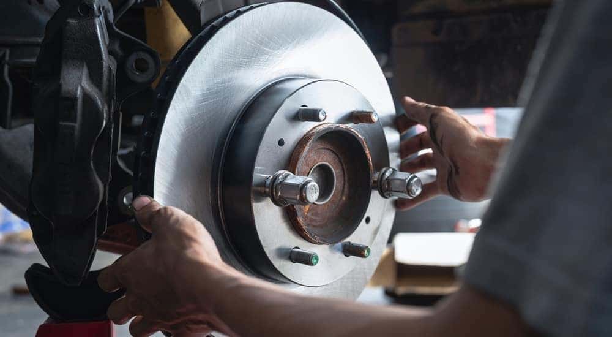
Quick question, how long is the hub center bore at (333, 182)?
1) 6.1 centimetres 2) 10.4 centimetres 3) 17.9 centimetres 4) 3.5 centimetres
2
